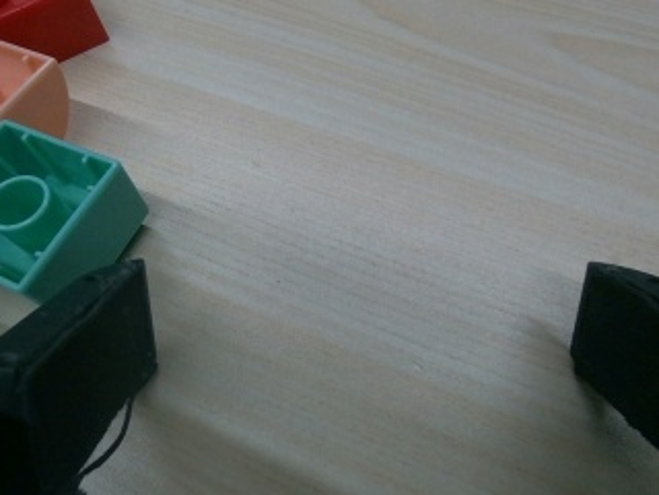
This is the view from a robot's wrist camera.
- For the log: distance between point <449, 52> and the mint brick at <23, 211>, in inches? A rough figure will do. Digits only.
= 5
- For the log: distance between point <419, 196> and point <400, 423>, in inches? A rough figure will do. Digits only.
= 2
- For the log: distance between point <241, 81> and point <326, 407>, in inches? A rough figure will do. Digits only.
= 4
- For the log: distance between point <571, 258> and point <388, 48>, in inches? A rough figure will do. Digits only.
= 3
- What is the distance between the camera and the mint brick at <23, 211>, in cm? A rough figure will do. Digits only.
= 10
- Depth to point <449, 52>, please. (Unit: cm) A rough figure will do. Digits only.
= 14
